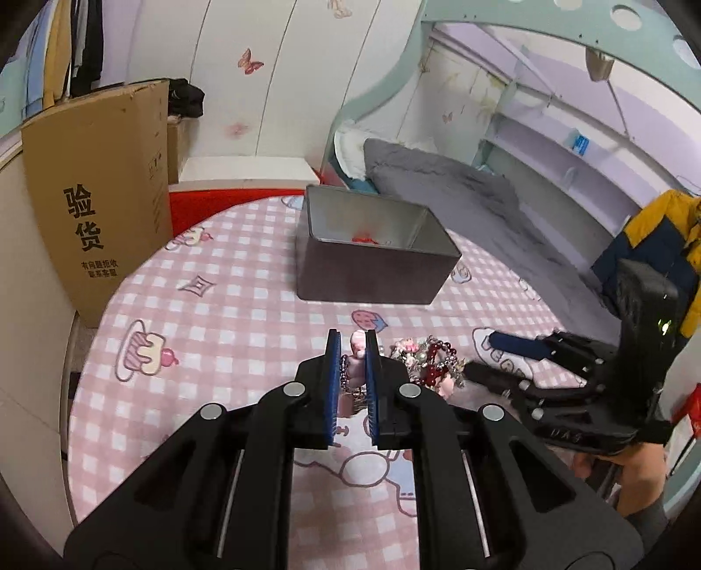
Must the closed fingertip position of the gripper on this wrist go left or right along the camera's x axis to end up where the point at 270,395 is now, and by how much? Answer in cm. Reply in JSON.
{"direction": "left", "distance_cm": 2.5}

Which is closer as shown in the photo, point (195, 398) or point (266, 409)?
point (266, 409)

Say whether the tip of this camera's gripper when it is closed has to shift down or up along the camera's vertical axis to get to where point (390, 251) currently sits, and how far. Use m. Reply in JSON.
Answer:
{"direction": "up", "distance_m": 0.049}

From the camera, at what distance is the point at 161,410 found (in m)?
0.124

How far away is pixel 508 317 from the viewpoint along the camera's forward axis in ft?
0.975

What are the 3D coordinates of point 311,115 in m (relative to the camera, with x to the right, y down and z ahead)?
(-0.204, -0.775, 1.205)

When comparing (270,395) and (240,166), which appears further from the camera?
(240,166)

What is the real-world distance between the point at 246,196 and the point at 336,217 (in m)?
0.874

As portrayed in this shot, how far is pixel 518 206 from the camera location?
1491 mm

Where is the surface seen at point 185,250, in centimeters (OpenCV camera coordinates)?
(-16.6, -1.9, 23.3)

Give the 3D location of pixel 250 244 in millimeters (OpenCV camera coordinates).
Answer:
(-105, -27, 267)

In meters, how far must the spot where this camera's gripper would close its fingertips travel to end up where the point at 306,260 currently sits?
0.095

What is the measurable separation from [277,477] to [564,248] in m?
1.764

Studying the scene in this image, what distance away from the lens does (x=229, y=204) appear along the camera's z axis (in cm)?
100.9

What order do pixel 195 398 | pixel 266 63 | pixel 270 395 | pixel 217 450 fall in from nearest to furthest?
pixel 217 450 → pixel 270 395 → pixel 195 398 → pixel 266 63

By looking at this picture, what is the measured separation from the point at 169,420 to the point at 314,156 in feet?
4.745

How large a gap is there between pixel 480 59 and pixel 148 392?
1.961 meters

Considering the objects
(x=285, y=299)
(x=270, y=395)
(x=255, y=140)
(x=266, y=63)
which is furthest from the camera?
(x=255, y=140)

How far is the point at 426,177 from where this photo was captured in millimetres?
1205

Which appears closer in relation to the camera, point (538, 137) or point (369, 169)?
point (369, 169)

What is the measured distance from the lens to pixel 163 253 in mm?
221

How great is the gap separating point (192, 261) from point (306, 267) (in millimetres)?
116

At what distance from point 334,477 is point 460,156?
6.491 ft

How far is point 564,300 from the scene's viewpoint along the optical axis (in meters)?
0.772

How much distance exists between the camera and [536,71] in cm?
91.4

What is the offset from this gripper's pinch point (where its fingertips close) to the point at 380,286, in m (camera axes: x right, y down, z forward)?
(0.025, -0.020, 0.109)

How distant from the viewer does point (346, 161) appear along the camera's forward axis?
1219 millimetres
